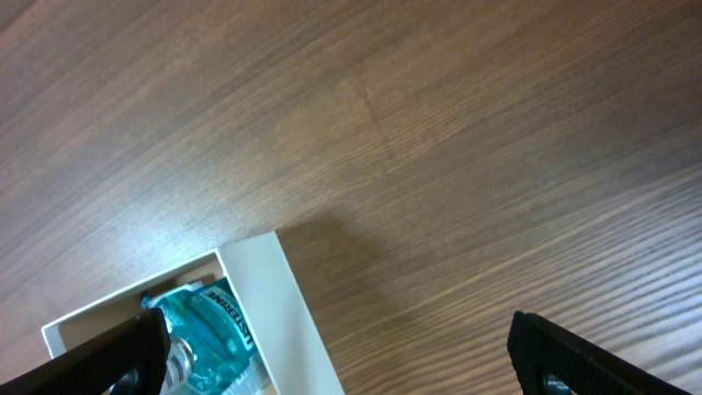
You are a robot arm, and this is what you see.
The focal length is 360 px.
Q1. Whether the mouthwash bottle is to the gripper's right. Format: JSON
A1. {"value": false}

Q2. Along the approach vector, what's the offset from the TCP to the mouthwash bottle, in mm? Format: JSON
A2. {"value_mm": 99}

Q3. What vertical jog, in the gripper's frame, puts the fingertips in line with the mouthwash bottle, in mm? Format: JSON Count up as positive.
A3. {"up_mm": -116}

